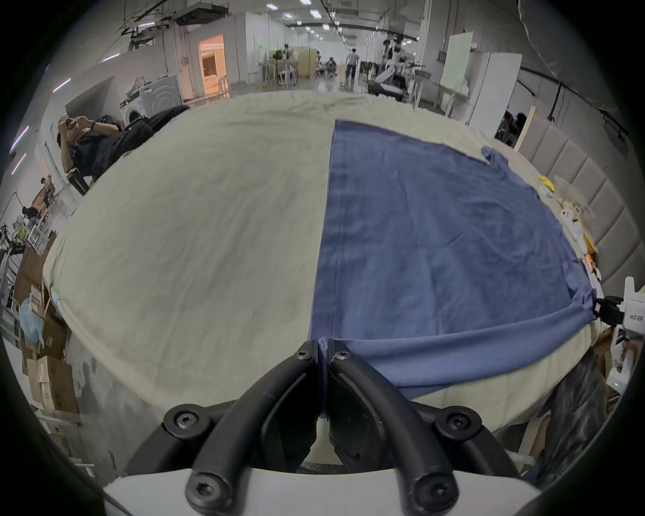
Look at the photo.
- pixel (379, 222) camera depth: 18.4 centimetres
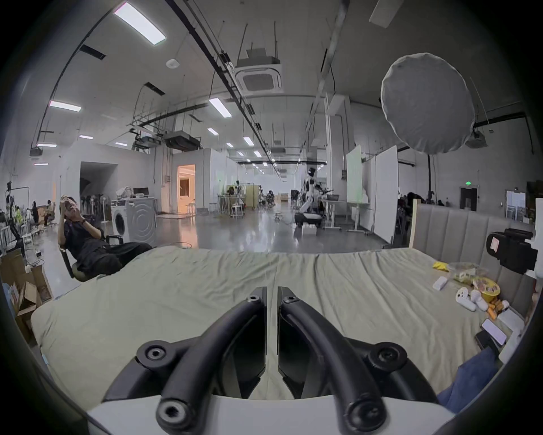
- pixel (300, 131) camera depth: 701.0 centimetres
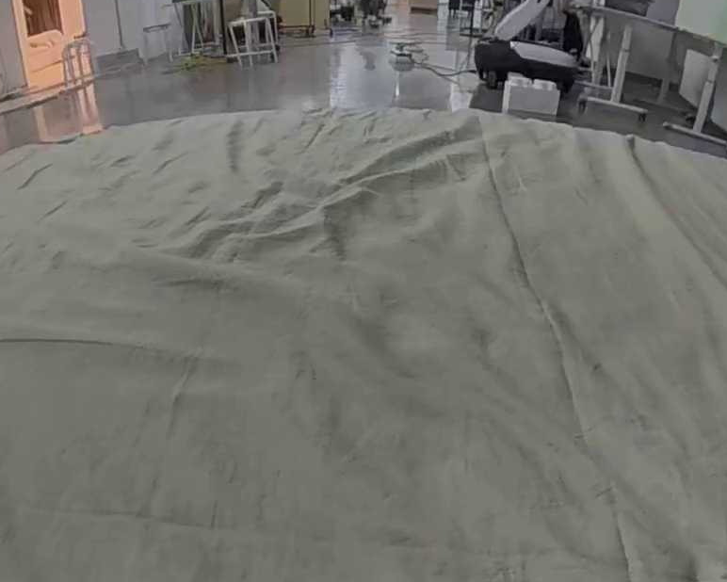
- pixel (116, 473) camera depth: 22.4 centimetres
